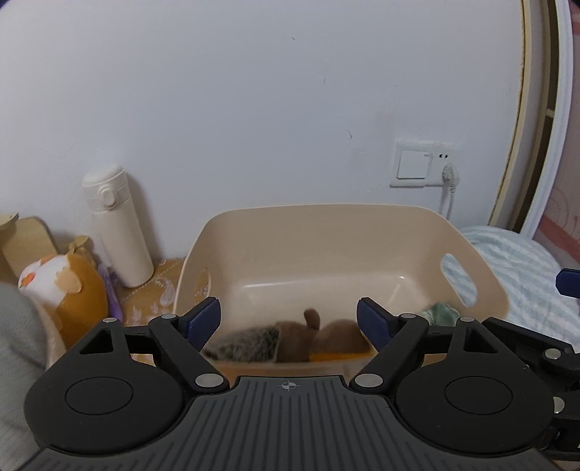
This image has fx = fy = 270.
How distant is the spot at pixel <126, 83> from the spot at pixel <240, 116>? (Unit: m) 0.169 meters.
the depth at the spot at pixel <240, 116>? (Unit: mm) 337 millimeters.
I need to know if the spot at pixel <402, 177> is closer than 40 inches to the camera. Yes.
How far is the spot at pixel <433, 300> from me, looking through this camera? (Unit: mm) 321 millimeters.
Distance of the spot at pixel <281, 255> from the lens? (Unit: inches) 14.0 inches.
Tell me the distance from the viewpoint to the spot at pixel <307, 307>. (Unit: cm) 34.6 centimeters.
